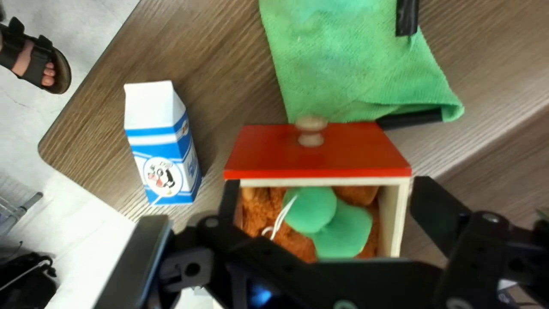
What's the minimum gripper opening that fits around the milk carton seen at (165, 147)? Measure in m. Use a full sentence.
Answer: From the image, the width of the milk carton seen at (165, 147) is estimated at 0.048 m.
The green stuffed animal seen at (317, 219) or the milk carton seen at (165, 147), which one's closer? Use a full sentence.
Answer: Of the two, the milk carton seen at (165, 147) and the green stuffed animal seen at (317, 219), the one nearest the camera is the green stuffed animal.
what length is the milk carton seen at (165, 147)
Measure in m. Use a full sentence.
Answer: The length of the milk carton seen at (165, 147) is about 0.104 m.
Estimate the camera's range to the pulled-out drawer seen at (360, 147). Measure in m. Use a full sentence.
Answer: Looking through the camera, the pulled-out drawer seen at (360, 147) is about 0.217 m away.
